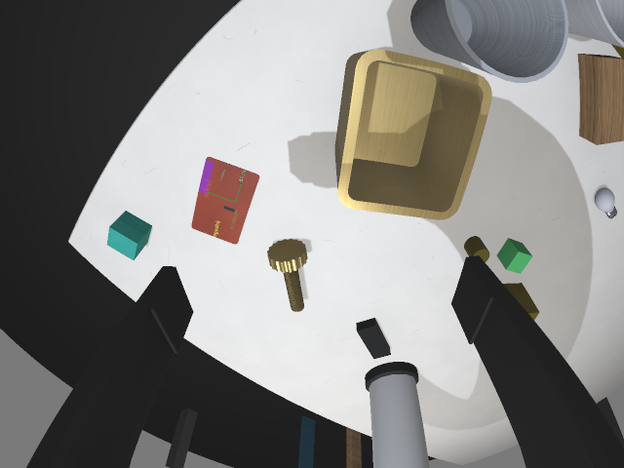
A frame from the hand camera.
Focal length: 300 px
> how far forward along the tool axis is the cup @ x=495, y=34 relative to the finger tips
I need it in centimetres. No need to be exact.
around 13 centimeters
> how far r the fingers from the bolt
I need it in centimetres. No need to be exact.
around 17 centimeters
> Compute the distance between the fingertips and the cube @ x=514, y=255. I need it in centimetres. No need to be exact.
around 28 centimeters
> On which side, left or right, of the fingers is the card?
left
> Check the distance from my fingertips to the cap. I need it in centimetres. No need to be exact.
around 24 centimeters
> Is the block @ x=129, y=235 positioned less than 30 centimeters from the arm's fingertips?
yes
